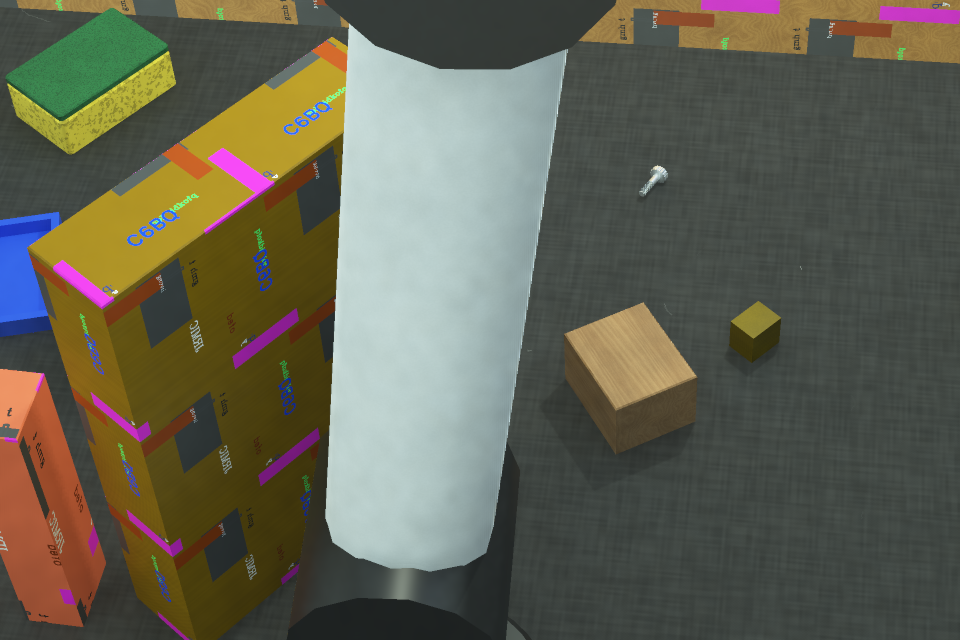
Straight-line distance, the bolt at column 656, row 177 to the box at column 210, row 343: 47 centimeters.
The range from the camera to the sponge at column 91, row 80 is 147 centimeters.
Of the bolt at column 656, row 177 and the box at column 210, row 343, the one nearer the lens is the box.
Judging by eye, point column 49, row 569 is 117 centimeters from the camera.
Measured from the camera, the closer of the block at column 755, row 331 and point column 305, row 30 is the block at column 755, row 331.
Point column 594, row 406 lies at roughly 128 centimeters from the camera.
In camera coordinates, point column 144, row 507 has a depth of 111 centimeters.
The distance separating the block at column 755, row 331 and point column 75, row 3 is roughly 90 centimeters.
